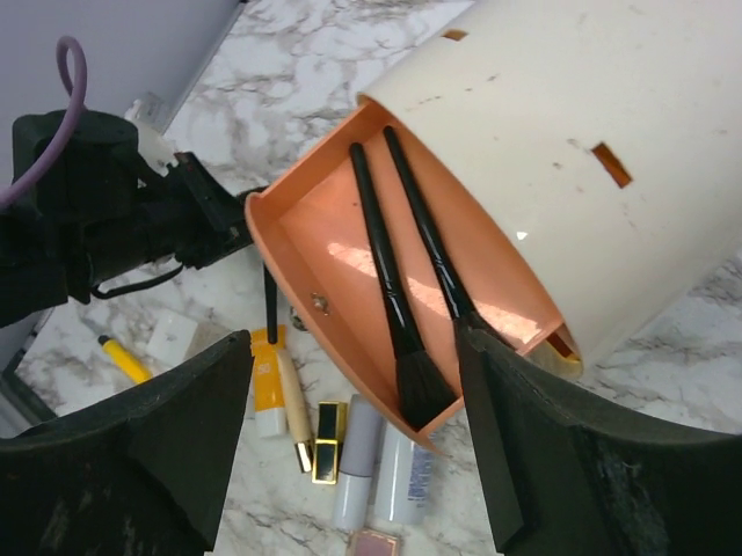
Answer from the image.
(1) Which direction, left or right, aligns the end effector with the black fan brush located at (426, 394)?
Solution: right
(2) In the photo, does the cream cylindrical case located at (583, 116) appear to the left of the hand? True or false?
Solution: false
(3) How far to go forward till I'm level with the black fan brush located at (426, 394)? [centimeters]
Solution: 3.0 cm
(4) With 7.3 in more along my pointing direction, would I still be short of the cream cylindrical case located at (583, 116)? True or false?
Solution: false
